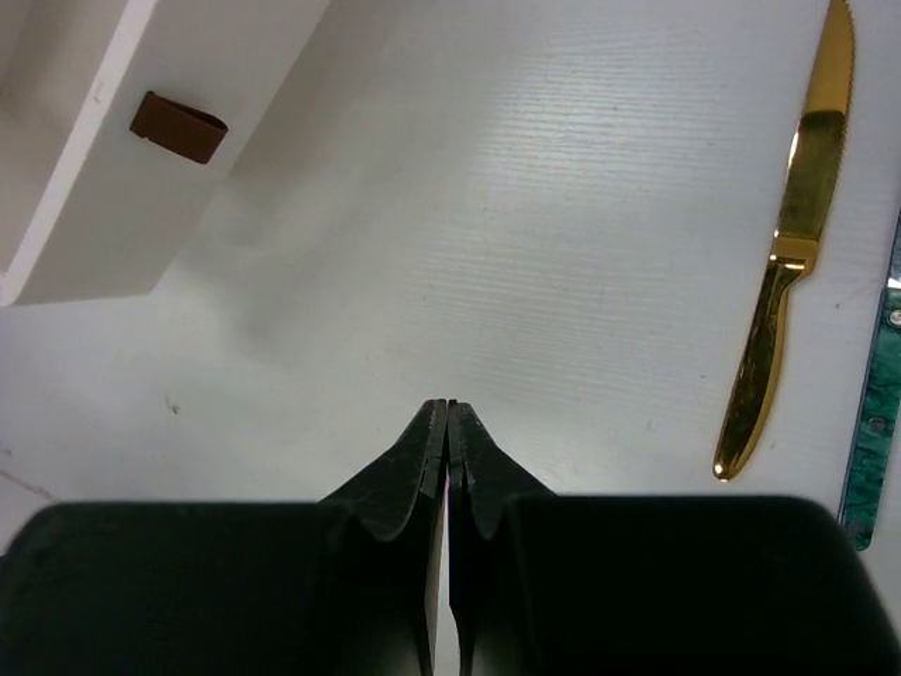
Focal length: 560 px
Question: If the hand keeps moving straight where it points, how far until the fingertips are level with the teal-handled knife seen at (867, 464)? Report lengths in centimeters. Round it.
Answer: Approximately 3 cm

Question: From the tips of the fingers, how far forward along the approach axis is the gold knife seen at (814, 155)? Report lengths in centimeters. Round it.
Answer: Approximately 13 cm

Question: Should you shift left or right to be lined up with the teal-handled knife seen at (867, 464)?
Answer: Right

Question: Should you shift left or right to be lined up with the gold knife seen at (814, 155)?
Answer: Right

